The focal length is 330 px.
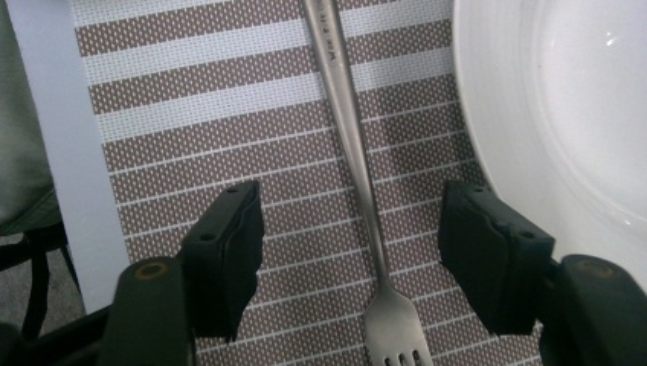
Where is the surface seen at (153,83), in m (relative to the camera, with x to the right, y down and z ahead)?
(-0.066, -0.039, 0.129)

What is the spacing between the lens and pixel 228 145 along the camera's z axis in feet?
0.432

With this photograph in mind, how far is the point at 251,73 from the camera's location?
0.132 meters

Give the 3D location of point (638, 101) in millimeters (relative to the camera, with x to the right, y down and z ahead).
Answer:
(137, -35, 143)

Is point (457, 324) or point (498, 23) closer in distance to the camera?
point (498, 23)

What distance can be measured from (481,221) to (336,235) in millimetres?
67

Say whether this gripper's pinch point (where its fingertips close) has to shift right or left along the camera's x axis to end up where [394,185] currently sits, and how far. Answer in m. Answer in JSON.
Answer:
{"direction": "right", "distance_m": 0.021}

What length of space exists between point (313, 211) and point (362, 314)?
0.155 ft

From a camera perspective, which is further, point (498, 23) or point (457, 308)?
point (457, 308)

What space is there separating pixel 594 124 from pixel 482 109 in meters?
0.071

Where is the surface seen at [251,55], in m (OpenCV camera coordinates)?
(-0.029, -0.051, 0.132)

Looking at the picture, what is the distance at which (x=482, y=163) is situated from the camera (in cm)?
10.8

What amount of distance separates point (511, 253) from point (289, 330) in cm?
9.6

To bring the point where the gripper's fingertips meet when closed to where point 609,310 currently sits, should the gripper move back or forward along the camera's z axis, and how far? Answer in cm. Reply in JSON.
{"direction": "back", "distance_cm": 5.9}

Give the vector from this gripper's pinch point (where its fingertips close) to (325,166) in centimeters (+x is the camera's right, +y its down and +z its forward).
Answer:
(-0.8, -1.3, 2.3)

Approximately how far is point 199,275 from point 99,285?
0.298 ft

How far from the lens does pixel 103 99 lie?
12.7 cm

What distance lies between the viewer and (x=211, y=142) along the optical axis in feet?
0.430

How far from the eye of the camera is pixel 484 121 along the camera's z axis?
10.9cm

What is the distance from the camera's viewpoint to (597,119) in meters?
0.142

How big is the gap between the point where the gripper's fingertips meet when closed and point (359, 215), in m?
0.027

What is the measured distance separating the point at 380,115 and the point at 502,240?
3.11 inches

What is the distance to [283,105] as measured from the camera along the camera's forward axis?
0.438ft

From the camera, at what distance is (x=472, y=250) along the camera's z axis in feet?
0.272

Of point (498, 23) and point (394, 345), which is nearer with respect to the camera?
point (498, 23)
